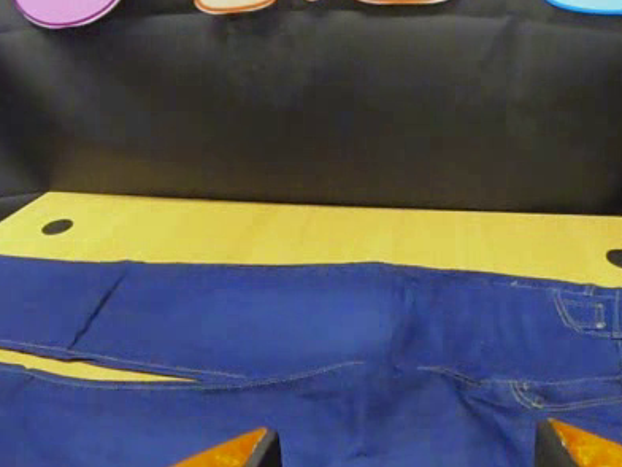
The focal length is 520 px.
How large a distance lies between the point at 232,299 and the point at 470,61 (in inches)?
19.08

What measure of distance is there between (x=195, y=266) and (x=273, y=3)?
1.424 ft

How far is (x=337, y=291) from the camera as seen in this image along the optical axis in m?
0.560

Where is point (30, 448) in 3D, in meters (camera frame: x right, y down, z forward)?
(-0.257, 0.213, 0.364)

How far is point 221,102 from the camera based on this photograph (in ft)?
2.540

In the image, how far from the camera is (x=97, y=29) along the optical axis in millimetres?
756

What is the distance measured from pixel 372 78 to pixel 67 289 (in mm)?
536

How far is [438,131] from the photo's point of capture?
722 mm

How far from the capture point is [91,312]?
0.564 m

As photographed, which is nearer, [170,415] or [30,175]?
[170,415]

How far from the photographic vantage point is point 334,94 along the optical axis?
0.728 meters

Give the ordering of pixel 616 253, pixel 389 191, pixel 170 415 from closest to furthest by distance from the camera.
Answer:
pixel 170 415 < pixel 616 253 < pixel 389 191

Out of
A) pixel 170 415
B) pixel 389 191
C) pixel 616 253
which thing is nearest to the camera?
pixel 170 415

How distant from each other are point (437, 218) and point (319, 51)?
32.8 centimetres

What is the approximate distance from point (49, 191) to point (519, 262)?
887mm

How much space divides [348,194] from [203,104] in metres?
0.286

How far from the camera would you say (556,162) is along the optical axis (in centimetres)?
70.0

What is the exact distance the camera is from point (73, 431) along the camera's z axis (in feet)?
1.275

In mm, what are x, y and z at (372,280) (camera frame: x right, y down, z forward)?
(68, 60, 572)

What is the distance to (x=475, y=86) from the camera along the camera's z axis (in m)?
0.675

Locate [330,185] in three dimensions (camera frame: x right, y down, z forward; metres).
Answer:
(0.031, -0.087, 0.805)

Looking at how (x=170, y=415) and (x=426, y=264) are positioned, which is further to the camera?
(x=426, y=264)
